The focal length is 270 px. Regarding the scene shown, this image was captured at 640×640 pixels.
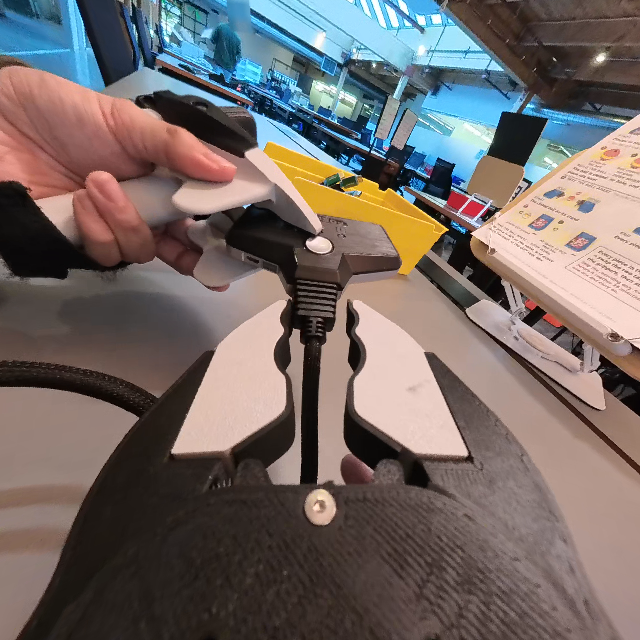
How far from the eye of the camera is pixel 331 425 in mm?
201

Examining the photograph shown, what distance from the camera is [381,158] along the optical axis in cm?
312.6

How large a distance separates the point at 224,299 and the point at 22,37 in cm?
620.7

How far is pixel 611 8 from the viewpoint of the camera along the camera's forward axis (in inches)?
144.97

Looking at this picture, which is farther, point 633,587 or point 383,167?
point 383,167

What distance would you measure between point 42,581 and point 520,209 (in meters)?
0.615

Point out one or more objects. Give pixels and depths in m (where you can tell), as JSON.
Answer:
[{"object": "yellow bin", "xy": [363, 207], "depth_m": 0.376}, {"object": "switch", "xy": [353, 249], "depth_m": 0.149}, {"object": "stand", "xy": [571, 225], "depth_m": 0.380}, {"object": "black braided cable", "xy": [309, 398]}, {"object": "white round button", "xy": [318, 246], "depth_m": 0.145}, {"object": "grey table", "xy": [450, 363]}]

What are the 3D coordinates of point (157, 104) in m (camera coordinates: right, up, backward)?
(-0.092, 0.122, -0.152)

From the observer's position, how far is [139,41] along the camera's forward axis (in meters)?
2.243

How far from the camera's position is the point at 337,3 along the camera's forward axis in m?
4.879

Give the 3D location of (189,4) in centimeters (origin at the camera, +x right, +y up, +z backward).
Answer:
(-223.9, 539.4, -459.6)

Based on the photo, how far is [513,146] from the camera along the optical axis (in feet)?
5.154

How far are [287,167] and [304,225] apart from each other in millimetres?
397

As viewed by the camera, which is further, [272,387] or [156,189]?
[156,189]

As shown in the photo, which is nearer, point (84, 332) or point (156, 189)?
point (156, 189)

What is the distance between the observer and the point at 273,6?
4.787 metres

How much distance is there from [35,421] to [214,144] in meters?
0.172

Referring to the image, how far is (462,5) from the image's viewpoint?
169.72 inches
